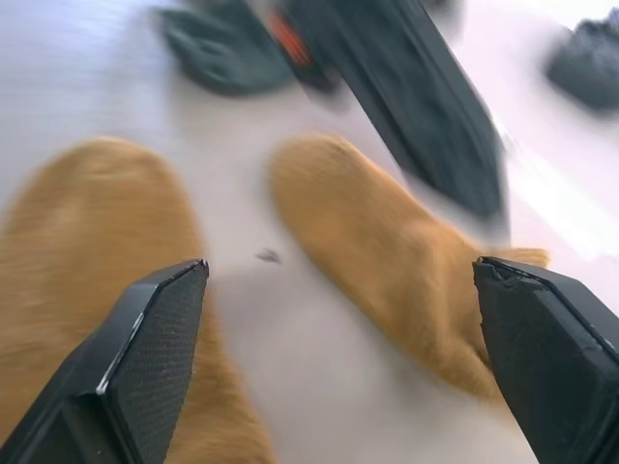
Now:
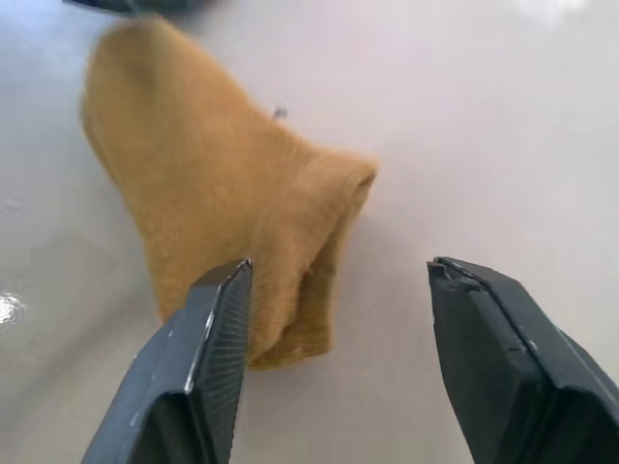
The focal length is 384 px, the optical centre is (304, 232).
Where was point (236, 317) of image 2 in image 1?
on the gripper
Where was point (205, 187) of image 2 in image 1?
hidden
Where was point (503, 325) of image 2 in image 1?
on the gripper
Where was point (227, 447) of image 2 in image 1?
on the gripper
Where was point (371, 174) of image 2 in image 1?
out of view
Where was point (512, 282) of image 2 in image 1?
on the gripper
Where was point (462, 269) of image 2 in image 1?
on the gripper
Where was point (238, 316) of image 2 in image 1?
on the gripper
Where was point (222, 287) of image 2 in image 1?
on the gripper
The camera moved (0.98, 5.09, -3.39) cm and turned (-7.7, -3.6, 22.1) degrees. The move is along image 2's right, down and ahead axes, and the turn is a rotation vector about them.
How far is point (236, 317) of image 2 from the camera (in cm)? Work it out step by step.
In image 1: it moves with the camera, so can't triangulate
Depth ~ 8.2 cm
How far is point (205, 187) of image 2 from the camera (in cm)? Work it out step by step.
In image 1: hidden, so can't triangulate
Depth ~ 13.0 cm
